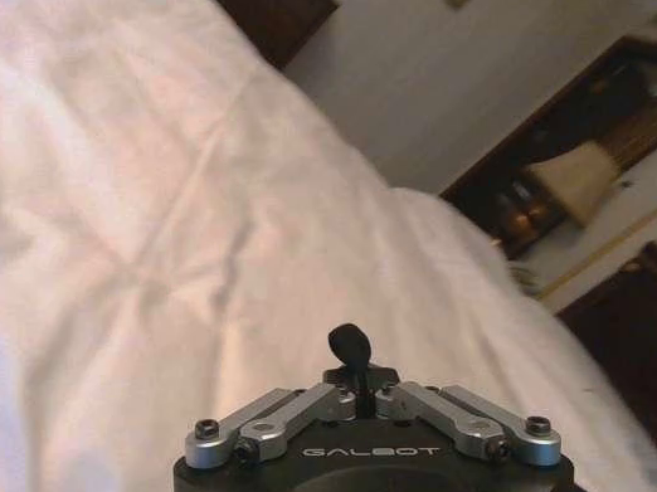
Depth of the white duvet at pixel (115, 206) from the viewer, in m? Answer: 0.45 metres
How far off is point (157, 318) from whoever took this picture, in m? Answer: 0.38 metres
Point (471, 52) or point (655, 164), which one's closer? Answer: point (655, 164)
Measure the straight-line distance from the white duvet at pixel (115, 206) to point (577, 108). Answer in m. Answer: 3.66 metres
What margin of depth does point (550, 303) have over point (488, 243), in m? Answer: 0.61 metres
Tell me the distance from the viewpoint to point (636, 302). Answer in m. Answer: 2.08 metres
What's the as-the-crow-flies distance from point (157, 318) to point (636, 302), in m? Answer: 2.22 metres
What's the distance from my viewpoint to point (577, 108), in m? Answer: 3.43 metres
